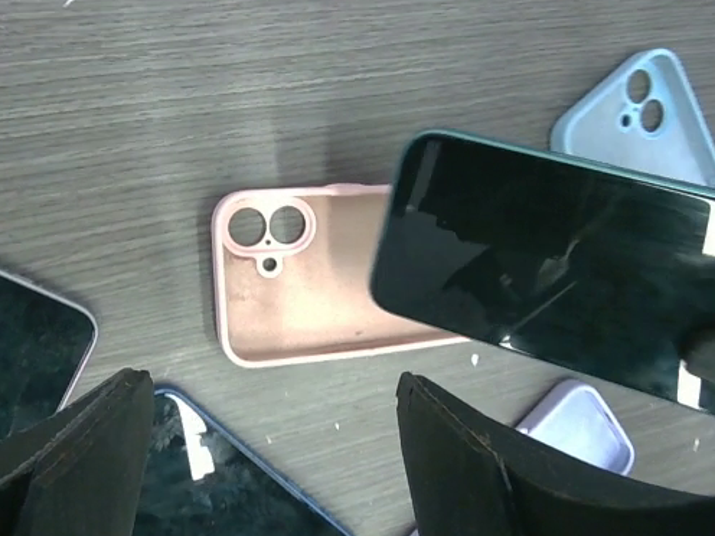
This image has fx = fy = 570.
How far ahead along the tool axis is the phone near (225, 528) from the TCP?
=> About 11 mm.
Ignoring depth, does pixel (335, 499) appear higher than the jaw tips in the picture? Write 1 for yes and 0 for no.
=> 0.
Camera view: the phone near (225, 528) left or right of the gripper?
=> Left, as far as I can tell.
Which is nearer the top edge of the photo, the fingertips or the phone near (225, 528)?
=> The fingertips are closer to the top edge than the phone near (225, 528).
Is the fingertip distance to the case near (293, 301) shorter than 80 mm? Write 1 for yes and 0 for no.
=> 0
